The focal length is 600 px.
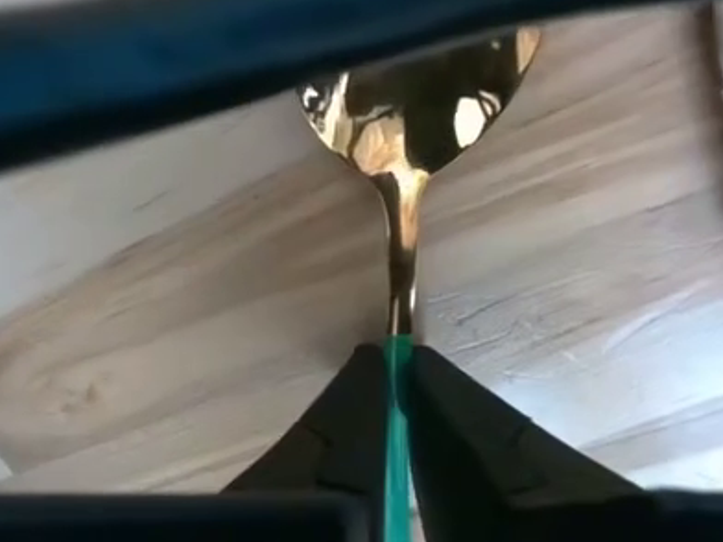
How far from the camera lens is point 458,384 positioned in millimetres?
88

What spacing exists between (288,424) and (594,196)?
68mm

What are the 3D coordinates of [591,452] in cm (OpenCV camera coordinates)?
(4.8, 3.8, 12.6)

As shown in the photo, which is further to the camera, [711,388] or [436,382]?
[711,388]

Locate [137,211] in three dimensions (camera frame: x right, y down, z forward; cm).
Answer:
(-3.5, -0.9, 9.2)

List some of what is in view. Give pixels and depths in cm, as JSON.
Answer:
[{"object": "green-handled spoon", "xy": [415, 120], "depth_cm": 8.9}]

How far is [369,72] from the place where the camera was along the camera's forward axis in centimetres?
8.6

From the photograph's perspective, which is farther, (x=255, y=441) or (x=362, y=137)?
(x=255, y=441)

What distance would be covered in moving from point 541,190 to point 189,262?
5.9cm

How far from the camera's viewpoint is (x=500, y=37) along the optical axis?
0.086 meters

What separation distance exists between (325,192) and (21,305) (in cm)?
5.4

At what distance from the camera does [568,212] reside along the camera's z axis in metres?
0.100

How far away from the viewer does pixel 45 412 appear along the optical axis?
0.348 feet

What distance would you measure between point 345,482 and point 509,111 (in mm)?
61

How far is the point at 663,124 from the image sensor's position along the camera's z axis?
0.095m

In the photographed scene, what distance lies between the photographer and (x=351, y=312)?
104 mm

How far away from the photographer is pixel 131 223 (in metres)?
0.092
